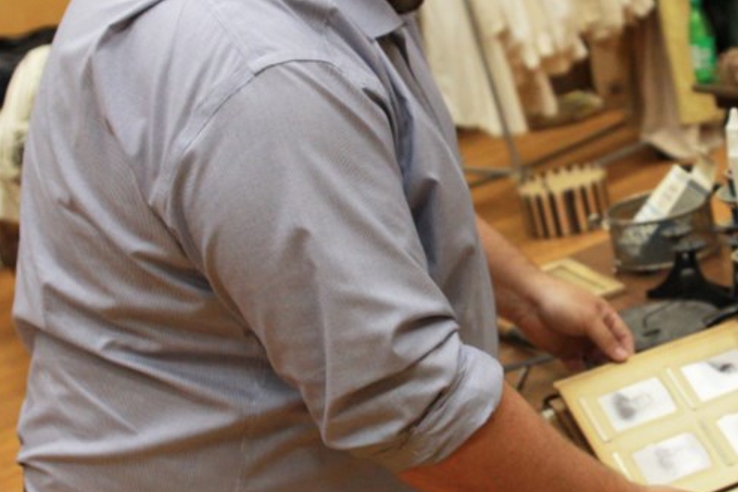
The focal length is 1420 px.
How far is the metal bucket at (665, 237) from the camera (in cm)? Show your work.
Edges: (607, 234), (714, 234)
Physical span ≈ 18.2 cm
Span in pixels = 714 − 607 = 107 px
Depth = focal length × physical span ÷ span in pixels = 1420 × 18.2 ÷ 107 = 241.5 cm
